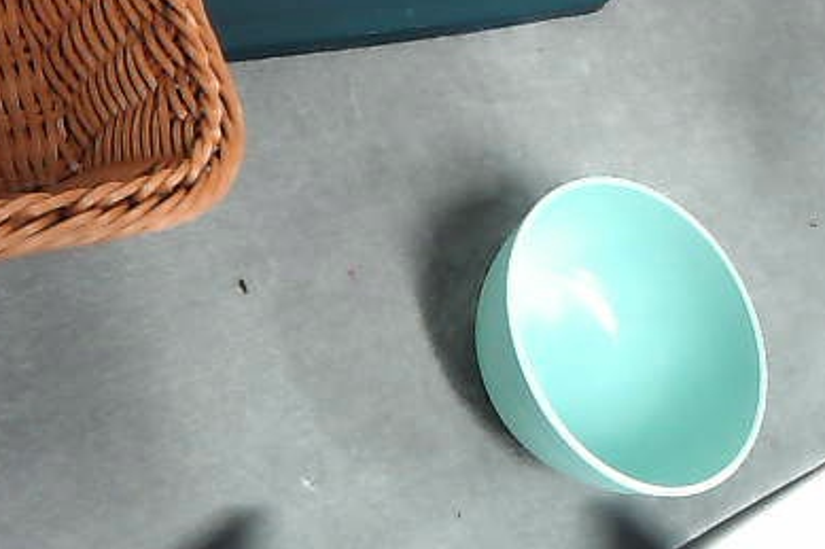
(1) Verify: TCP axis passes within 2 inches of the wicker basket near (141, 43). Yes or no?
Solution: no
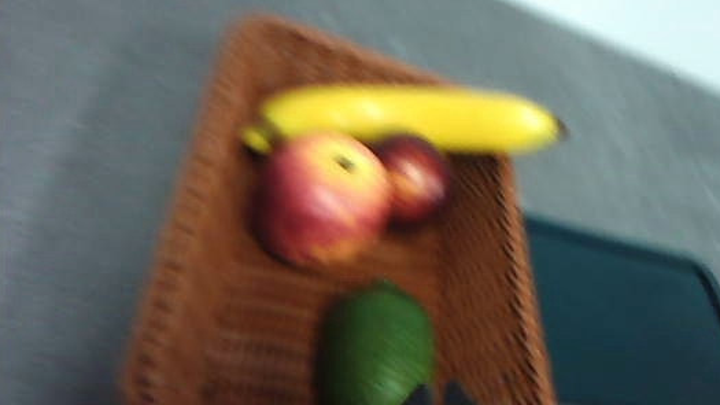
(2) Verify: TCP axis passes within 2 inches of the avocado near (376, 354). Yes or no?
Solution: no
